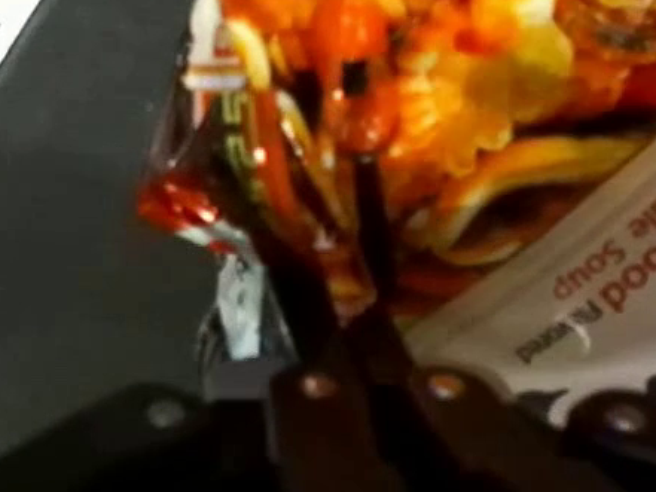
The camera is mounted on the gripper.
1. depth of the spot at pixel <58, 251>
(in centimeters)
20.1 centimetres.
2. What's the distance from my viewpoint to the spot at pixel <320, 185> in centimeters?
15.2 centimetres.
3. How far does the spot at pixel <14, 321> lie from the point of view of this shot in centimeters?
20.4 centimetres.
